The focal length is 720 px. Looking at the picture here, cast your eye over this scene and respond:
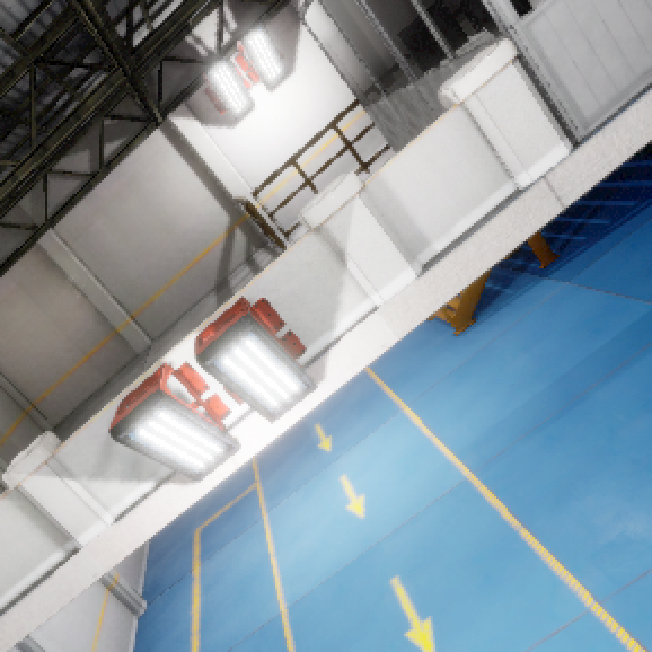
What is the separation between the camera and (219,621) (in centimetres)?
1306

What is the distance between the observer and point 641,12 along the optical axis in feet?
24.5

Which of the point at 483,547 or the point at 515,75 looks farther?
the point at 483,547

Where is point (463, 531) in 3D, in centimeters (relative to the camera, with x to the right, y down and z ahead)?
(201, 313, 1091)

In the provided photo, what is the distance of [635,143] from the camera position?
762 centimetres

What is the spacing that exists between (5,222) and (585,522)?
14891 millimetres

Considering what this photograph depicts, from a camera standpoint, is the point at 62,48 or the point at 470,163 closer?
the point at 470,163

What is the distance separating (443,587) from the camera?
32.9 feet

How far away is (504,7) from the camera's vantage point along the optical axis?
23.8ft

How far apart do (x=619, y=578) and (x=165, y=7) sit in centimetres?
1252

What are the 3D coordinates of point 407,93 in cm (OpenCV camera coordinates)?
(97, -299, 1072)

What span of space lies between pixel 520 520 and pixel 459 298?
8566 mm

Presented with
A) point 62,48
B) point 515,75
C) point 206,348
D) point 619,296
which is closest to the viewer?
point 206,348

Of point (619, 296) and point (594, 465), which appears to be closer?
point (594, 465)

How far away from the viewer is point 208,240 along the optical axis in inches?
737

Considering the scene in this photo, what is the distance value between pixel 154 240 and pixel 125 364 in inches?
130

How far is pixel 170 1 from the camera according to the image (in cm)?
1460

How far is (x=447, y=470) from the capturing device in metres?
12.7

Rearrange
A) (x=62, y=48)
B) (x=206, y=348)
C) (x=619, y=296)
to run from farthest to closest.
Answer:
1. (x=619, y=296)
2. (x=62, y=48)
3. (x=206, y=348)

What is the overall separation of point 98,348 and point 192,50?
7.49 m

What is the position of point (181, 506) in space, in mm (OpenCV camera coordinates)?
(-1566, 1964, 7464)

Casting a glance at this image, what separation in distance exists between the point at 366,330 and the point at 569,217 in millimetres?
13148

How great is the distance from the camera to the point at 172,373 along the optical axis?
283 inches
